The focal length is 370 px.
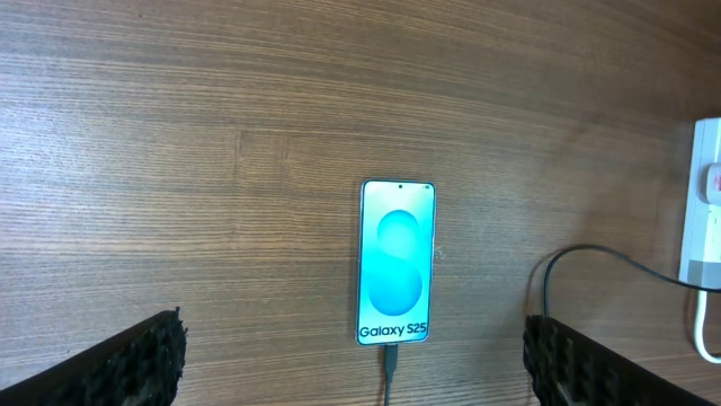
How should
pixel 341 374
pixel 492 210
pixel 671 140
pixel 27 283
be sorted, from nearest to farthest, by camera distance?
1. pixel 27 283
2. pixel 341 374
3. pixel 492 210
4. pixel 671 140

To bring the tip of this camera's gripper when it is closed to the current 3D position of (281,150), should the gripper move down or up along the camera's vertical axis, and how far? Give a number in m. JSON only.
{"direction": "up", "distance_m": 0.078}

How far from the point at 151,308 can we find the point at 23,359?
0.08 m

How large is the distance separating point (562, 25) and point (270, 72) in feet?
1.02

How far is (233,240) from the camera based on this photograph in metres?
0.29

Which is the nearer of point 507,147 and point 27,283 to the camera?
point 27,283

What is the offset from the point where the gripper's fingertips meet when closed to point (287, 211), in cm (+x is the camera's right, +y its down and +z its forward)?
(-6.0, -2.8, 20.6)

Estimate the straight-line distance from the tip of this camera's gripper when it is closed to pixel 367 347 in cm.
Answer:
25.1

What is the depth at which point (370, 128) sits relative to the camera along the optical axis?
321mm

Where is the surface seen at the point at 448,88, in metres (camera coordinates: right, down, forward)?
(0.082, -0.109, 0.343)

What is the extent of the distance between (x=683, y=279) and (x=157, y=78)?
609 mm

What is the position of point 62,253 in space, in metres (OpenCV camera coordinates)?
(-0.211, 0.034, 0.255)

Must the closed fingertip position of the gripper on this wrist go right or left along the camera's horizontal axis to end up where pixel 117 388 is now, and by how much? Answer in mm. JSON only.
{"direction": "left", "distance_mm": 48}

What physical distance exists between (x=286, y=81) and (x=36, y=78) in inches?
6.66

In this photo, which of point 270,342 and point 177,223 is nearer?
point 177,223

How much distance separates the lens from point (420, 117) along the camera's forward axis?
335mm

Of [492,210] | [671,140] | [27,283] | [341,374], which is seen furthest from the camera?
[671,140]

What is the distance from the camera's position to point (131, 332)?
7.9 cm

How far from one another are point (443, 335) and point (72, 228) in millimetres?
319

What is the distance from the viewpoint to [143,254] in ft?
0.89

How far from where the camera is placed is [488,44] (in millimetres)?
355

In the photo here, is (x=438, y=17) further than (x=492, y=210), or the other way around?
(x=492, y=210)

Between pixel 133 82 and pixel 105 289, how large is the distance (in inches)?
5.98

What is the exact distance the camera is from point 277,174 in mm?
298

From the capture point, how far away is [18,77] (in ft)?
0.80

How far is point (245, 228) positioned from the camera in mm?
292

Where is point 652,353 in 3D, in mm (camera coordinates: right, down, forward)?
(357, 183, 443)
